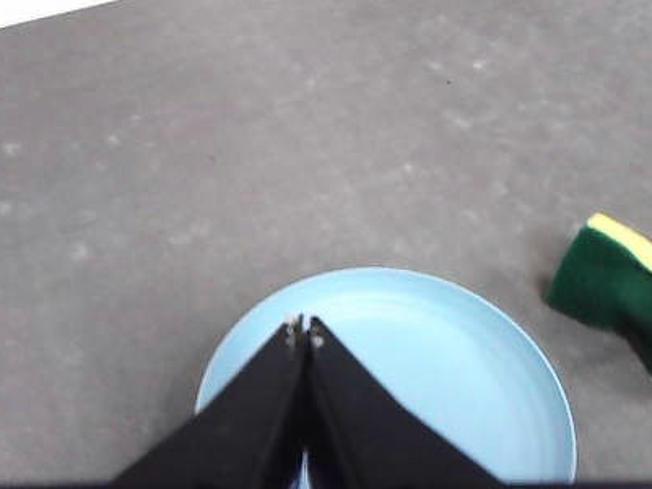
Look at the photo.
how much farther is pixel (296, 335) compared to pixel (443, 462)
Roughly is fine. by 4 centimetres
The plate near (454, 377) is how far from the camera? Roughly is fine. About 44 centimetres from the camera.
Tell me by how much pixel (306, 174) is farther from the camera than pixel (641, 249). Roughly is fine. Estimated 15 centimetres.
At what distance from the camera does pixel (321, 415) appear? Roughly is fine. Depth: 10 centimetres.
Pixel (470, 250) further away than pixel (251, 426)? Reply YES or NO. YES
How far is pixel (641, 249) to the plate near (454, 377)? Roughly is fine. Just about 13 centimetres.
